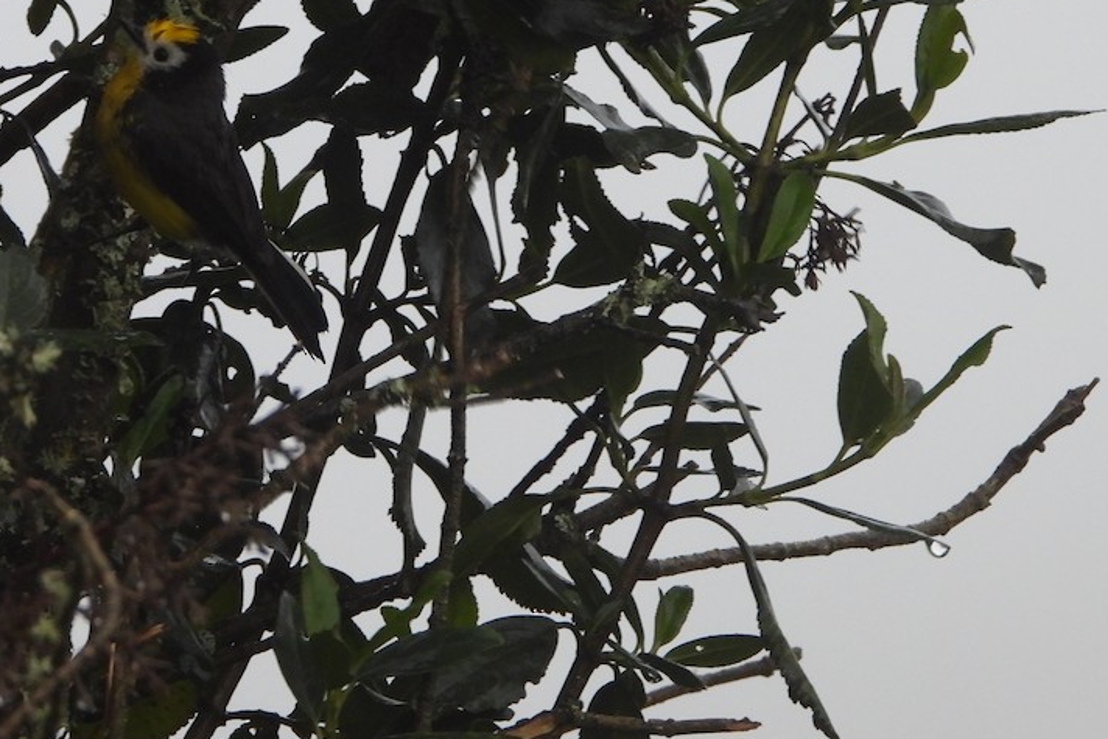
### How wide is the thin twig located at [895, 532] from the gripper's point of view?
0.8 centimetres

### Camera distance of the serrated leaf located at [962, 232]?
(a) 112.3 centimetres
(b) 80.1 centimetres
a

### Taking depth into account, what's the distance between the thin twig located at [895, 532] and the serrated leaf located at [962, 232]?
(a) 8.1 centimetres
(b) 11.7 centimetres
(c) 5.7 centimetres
b

